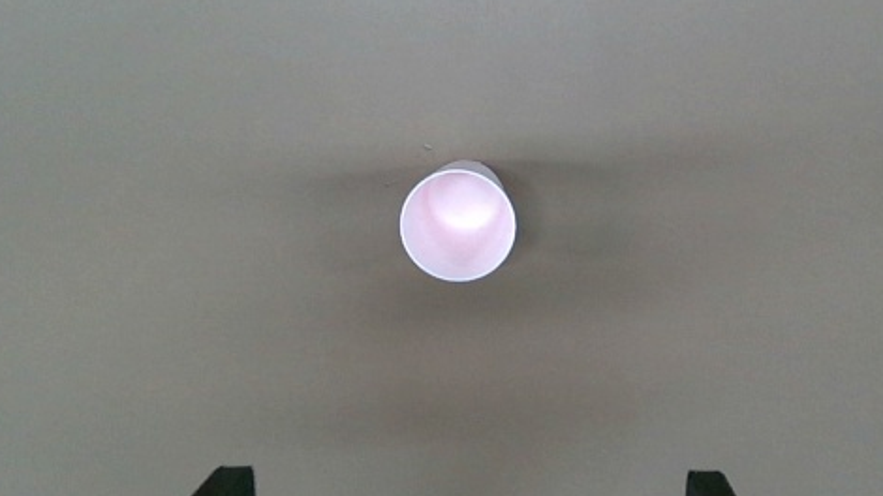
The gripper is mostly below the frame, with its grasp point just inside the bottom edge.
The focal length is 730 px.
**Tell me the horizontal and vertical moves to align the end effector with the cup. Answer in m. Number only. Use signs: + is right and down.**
[-0.036, -0.021]

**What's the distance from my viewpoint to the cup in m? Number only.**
0.546

